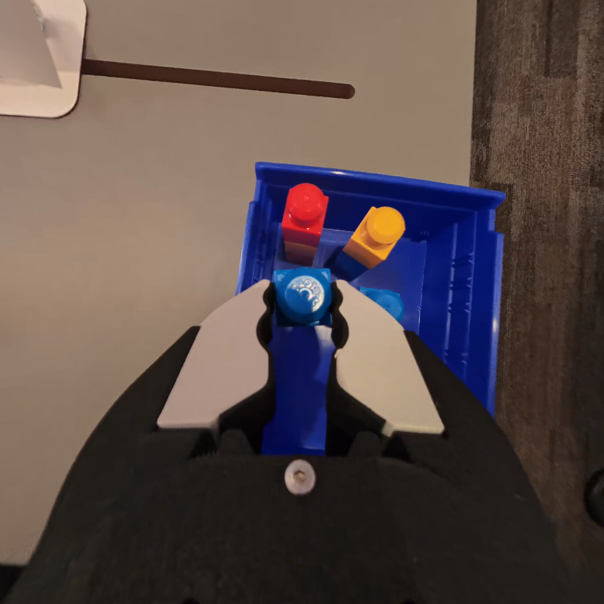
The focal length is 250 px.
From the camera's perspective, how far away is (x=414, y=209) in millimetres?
248

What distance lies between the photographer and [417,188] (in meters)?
0.215

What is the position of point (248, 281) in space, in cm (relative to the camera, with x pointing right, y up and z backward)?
(-4.6, 1.8, -21.9)

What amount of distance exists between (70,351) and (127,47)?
38.4 centimetres

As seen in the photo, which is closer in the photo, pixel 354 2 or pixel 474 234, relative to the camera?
pixel 474 234

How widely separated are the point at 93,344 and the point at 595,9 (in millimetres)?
2245

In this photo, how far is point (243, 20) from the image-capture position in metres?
0.326

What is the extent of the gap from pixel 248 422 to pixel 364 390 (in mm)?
33

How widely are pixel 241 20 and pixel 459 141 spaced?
1.050 feet

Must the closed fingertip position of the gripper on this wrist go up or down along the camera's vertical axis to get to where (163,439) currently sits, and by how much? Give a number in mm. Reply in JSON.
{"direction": "down", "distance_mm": 41}

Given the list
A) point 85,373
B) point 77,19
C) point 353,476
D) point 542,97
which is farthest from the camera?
point 542,97

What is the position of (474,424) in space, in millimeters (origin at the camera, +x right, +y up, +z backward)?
(43, -31, -63)

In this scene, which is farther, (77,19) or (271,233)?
(77,19)

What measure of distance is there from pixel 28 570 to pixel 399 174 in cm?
38.3

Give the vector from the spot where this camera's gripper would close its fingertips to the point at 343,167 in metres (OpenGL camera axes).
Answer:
(0.052, 0.160, -0.175)

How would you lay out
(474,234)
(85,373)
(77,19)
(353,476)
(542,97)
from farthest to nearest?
1. (542,97)
2. (77,19)
3. (85,373)
4. (474,234)
5. (353,476)

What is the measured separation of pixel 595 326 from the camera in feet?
3.480

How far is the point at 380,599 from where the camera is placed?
0.036 metres

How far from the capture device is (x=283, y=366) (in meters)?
0.301

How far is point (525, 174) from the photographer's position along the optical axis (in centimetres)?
109.5

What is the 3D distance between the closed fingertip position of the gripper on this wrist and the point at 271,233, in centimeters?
15.1

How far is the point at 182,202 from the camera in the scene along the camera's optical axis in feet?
1.021

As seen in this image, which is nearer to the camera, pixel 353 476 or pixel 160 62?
pixel 353 476

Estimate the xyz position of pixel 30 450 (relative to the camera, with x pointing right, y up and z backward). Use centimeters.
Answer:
(-31.0, -17.0, -28.9)

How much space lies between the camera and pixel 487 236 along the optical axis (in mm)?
222

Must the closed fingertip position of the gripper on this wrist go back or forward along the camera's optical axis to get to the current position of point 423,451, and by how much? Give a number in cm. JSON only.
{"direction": "back", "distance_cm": 8.6}
